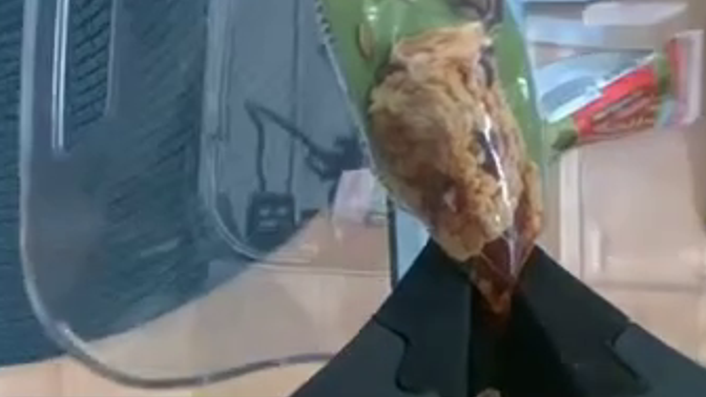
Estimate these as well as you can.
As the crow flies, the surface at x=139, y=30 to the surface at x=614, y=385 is 227 mm.
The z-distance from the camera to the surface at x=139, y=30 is 250 mm.
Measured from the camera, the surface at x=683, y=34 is 244 mm away.
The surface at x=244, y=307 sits 251 mm from the camera.
